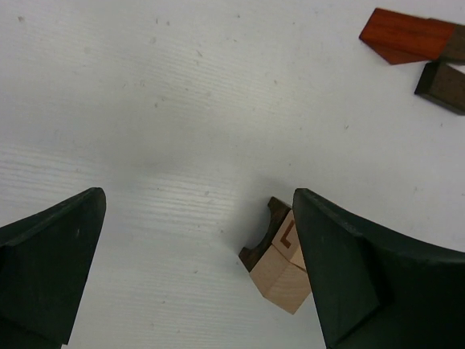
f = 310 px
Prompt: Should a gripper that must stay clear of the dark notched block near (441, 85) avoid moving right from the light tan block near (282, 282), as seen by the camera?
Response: yes

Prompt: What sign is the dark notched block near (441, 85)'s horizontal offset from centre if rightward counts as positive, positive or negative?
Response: positive

